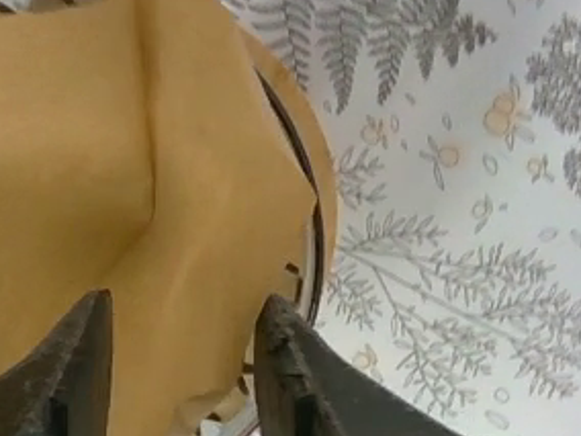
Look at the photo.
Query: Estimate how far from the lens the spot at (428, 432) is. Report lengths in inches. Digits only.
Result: 3.4
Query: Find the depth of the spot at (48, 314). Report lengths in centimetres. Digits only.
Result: 17.7
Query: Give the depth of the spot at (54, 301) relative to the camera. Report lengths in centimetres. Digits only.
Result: 17.6
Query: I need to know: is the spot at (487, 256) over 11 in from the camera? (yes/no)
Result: yes
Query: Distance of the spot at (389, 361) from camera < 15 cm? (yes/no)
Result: no
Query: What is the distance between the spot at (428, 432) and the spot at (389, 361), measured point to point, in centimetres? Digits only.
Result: 27.9
